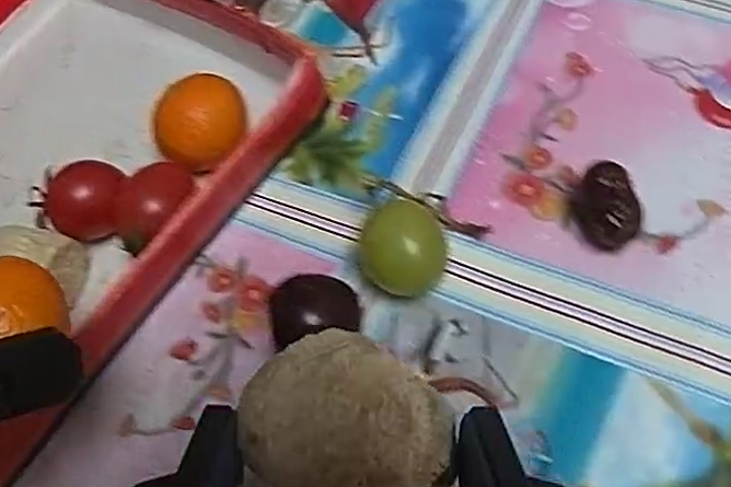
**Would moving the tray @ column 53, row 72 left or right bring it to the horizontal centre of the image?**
Right

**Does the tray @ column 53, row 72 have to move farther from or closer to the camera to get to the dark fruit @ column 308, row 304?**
Closer

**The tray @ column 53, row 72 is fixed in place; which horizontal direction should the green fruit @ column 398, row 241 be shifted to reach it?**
Left

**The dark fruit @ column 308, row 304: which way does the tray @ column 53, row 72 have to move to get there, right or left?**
Right

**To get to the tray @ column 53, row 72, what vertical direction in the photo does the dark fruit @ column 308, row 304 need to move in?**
Up

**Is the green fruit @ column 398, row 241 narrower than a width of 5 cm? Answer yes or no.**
Yes

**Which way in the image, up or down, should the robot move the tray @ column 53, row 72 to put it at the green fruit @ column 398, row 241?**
Down

